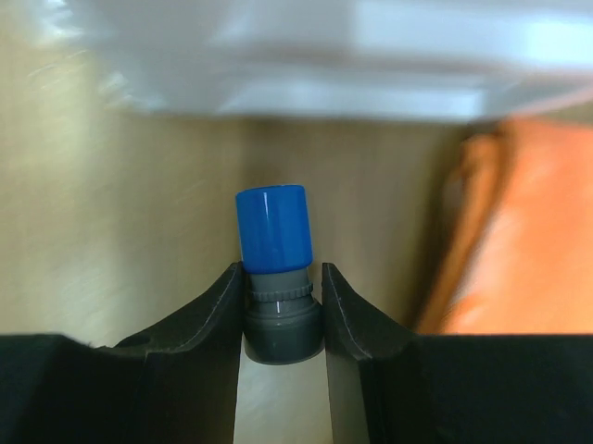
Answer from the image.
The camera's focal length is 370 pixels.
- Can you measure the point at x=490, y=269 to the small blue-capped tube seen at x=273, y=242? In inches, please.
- Around 3.2 inches, point to point.
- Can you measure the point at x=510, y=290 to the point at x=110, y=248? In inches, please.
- Around 6.2 inches, point to point.
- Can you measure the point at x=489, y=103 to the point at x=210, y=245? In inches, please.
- Around 5.0 inches, point to point.
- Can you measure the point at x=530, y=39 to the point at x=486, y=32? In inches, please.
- Around 0.9 inches, point to point.
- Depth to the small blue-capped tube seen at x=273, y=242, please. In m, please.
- The small blue-capped tube seen at x=273, y=242 sits about 0.127 meters away.
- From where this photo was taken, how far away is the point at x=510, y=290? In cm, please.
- I'd say 13.8 centimeters.
